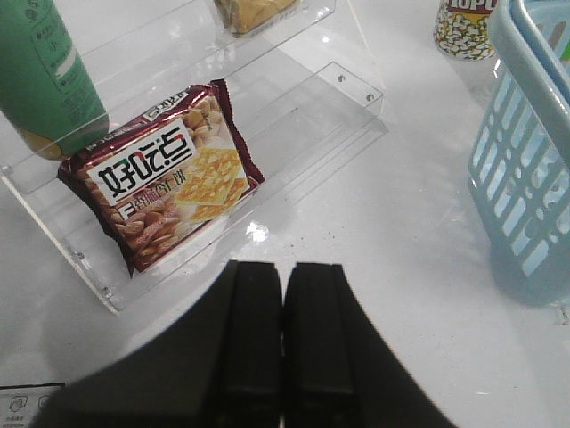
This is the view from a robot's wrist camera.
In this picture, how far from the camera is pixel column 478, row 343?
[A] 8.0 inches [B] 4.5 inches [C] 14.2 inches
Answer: [C]
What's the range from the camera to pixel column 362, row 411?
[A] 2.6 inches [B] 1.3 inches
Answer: [A]
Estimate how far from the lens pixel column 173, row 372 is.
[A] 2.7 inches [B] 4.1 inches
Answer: [A]
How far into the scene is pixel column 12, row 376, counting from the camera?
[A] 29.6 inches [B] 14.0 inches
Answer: [B]
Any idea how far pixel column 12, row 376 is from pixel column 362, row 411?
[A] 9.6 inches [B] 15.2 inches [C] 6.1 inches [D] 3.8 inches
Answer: [B]
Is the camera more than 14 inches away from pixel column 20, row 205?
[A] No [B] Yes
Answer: [B]
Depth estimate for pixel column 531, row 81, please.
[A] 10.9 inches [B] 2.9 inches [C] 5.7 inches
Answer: [A]
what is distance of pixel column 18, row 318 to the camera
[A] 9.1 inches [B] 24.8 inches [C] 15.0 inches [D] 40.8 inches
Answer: [C]
